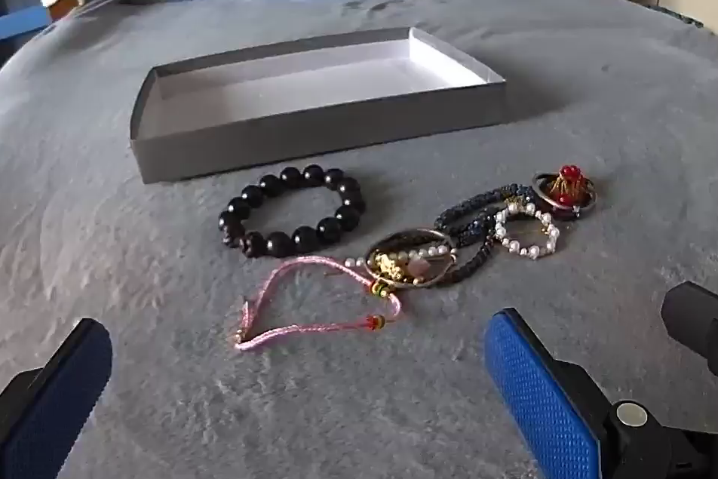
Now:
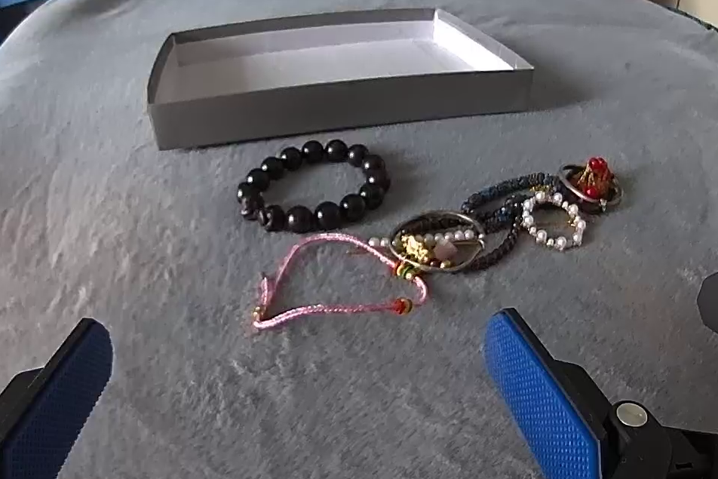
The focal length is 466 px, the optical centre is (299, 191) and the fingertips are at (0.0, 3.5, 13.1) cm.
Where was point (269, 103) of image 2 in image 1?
[249, 132]
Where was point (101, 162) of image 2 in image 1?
[90, 196]
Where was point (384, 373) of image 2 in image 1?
[360, 386]
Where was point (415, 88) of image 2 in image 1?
[392, 109]
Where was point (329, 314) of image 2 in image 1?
[305, 333]
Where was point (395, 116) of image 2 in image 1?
[372, 137]
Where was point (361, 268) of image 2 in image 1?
[338, 288]
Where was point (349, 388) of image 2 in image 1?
[327, 401]
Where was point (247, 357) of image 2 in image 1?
[231, 377]
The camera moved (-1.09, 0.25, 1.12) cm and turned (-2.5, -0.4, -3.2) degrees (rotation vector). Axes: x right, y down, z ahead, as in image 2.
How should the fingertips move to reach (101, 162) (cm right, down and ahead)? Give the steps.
In image 1: (90, 196)
Lens distortion: too large to triangulate
Estimated depth: about 31.4 cm
Right of the camera: about -14.3 cm
Down from the camera: about -2.1 cm
From the fingertips = (right, down, depth) - fingertips = (-14.3, -2.1, 31.4) - (0.0, 3.5, 13.1) = (-14.3, -5.6, 18.3) cm
Between the fingers? no
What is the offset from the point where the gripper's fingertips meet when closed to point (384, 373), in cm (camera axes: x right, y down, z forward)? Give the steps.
In image 1: (360, 386)
Lens distortion: small
Without the rotation = (360, 386) rotated by (2.5, 0.4, 3.2) degrees = (352, 366)
Disparity in x = 352 - 384 = -32 px
Pixels from centre = 352 - 299 = 53 px
Depth = (focal length * move right - pixels from centre * move ahead) / disparity = (466 * (-1.09) - 53 * 1.12) / (-32) = (-507.94 - 59.36) / (-32) = -567.3 / (-32) = 17.7 cm
Right of the camera: about 3.4 cm
Down from the camera: about 7.4 cm
From the fingertips = (right, down, depth) - fingertips = (3.4, 7.4, 17.7) - (0.0, 3.5, 13.1) = (3.4, 3.9, 4.6) cm
Between the fingers? no
